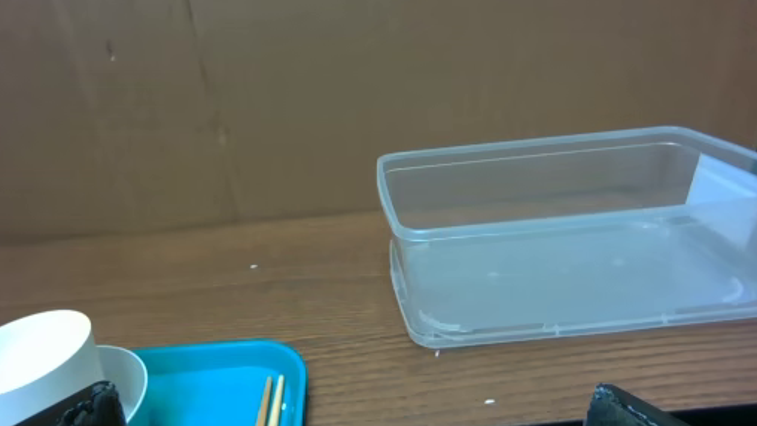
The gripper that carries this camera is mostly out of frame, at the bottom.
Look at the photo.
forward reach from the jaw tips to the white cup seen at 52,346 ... 16.7 cm.
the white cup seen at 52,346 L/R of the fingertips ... Left.
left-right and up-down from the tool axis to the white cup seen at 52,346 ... Left 18.6 cm, down 11.6 cm.
